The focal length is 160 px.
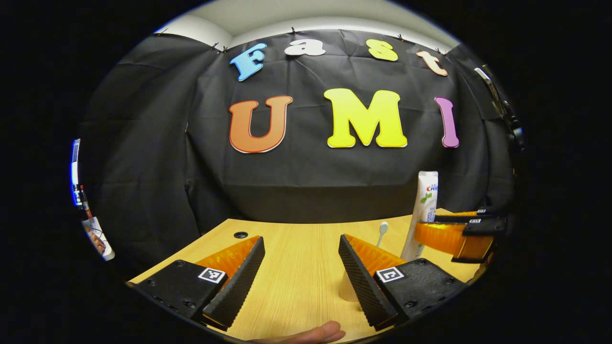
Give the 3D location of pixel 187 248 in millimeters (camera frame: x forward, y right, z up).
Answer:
(308, -356, -251)

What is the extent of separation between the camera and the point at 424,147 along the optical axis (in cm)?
50.0

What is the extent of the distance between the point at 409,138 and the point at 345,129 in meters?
0.286

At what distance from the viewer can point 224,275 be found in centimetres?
6.3

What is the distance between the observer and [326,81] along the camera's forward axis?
0.554 metres

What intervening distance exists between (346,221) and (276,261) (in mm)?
330

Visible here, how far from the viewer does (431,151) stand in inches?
19.51

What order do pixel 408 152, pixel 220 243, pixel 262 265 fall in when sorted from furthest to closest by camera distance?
pixel 408 152, pixel 220 243, pixel 262 265

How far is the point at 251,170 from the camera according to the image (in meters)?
0.559

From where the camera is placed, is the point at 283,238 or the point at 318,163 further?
the point at 318,163

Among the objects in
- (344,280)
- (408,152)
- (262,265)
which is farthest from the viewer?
(408,152)

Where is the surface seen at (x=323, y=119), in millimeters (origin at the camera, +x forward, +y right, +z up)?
(562, 75, 251)

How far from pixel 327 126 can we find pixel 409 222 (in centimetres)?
54.2

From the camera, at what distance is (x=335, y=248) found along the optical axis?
383 mm

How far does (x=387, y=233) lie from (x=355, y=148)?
1.219 ft

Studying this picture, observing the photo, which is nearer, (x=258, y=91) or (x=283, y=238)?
(x=283, y=238)

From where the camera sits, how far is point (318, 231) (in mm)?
494

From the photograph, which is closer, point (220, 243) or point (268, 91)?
point (220, 243)

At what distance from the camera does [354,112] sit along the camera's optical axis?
0.546 m

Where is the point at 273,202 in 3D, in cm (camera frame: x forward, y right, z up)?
(56.2, -11.8, -11.4)

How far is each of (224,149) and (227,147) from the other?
17mm

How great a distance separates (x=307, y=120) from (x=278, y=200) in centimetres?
36.9

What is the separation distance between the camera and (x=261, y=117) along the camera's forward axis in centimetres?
56.4
